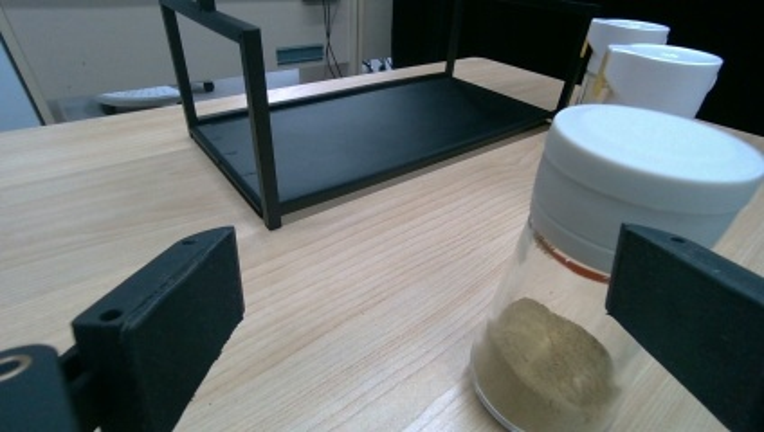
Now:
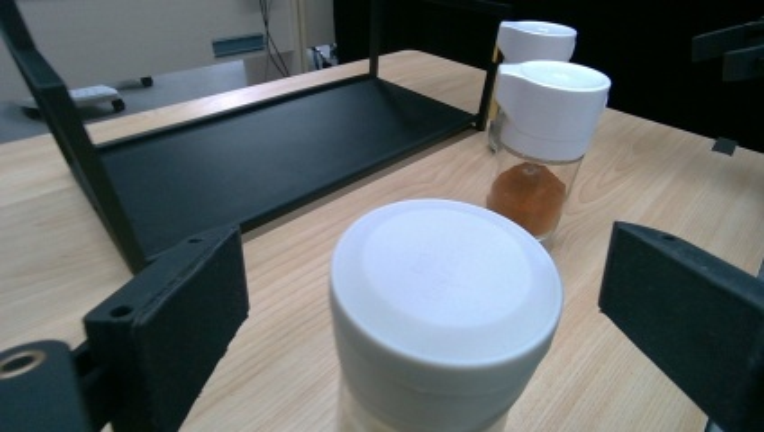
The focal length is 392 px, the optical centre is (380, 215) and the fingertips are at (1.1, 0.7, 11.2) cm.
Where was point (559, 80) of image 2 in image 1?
[669, 57]
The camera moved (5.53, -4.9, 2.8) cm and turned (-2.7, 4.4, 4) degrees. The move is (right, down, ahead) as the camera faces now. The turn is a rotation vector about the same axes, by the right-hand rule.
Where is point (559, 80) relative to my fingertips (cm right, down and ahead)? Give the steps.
Match in image 1: (669, 57)
Lens distortion: small
Corrected for the turn = (669, 57) rotated by (2.7, -4.4, -4) degrees = (619, 25)
Disparity in x = 619 - 559 = 60 px
Pixels from centre = 619 - 380 = 239 px
Depth = (focal length * move right - pixels from centre * move ahead) / disparity = (392 * 5.53 - 239 * 2.8) / 60 = (2167.76 - 669.2) / 60 = 1498.56 / 60 = 25.0 cm
Right of the camera = (x - centre x) * depth / focal length = (559 - 380) * 25.0 / 392 = 11.4 cm
Down from the camera = (y - centre y) * depth / focal length = (80 - 215) * 25.0 / 392 = -8.6 cm
Offset = (right, down, depth) - fingertips = (11.4, -8.6, 25.0) - (1.1, 0.7, 11.2) = (10.3, -9.3, 13.8) cm
Would closing now pinch that exact spot? no
